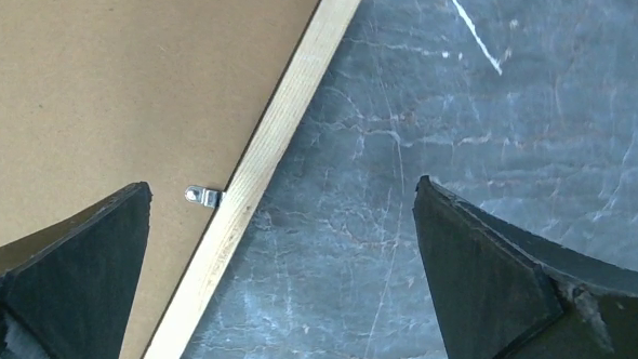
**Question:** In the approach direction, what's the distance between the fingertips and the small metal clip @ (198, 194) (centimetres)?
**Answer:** 4 cm more.

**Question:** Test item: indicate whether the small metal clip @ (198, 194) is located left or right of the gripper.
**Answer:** Left!

